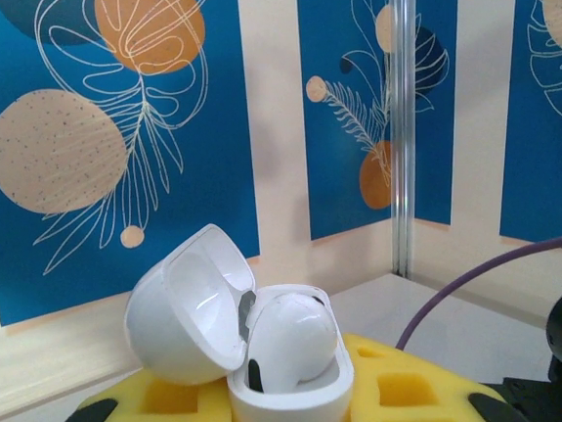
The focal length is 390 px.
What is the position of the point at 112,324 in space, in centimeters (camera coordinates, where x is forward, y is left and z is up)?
(61.7, 27.0, -18.2)

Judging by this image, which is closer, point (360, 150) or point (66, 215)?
point (66, 215)

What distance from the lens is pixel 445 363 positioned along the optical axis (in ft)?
1.916

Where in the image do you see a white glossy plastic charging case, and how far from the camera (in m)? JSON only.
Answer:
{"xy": [291, 414], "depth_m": 0.054}

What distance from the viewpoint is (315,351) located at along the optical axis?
0.063 meters

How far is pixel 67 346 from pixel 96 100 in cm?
37.1

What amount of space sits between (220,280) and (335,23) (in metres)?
0.803

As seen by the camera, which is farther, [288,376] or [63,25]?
[63,25]

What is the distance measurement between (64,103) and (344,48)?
53.9 centimetres

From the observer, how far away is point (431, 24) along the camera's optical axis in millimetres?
809

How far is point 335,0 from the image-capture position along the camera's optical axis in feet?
2.505

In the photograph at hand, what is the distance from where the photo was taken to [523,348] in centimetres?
60.6

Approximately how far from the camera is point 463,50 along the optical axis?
2.505 feet

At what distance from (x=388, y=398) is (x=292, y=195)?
2.327ft

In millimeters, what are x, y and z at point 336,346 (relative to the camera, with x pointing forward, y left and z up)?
(67, -10, -24)

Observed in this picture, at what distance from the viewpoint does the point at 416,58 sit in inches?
33.63

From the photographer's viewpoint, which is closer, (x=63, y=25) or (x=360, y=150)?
(x=63, y=25)

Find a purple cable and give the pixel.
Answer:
(479, 269)

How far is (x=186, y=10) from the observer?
0.609 m
